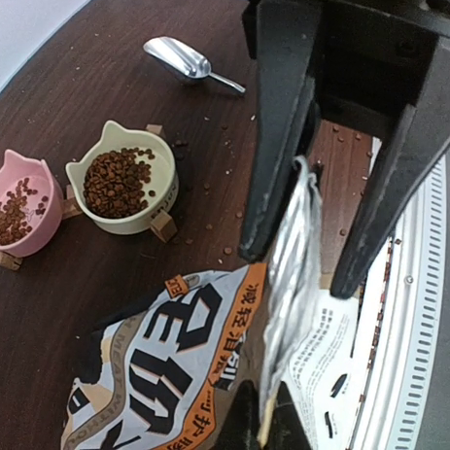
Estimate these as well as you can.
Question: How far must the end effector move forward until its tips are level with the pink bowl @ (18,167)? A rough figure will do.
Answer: 293 millimeters.

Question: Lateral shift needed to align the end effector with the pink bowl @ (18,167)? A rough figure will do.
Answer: Left by 331 millimeters.

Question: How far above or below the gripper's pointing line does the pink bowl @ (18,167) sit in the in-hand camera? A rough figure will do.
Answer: Up by 12 millimeters.

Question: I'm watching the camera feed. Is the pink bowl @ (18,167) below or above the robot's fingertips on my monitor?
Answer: Above.

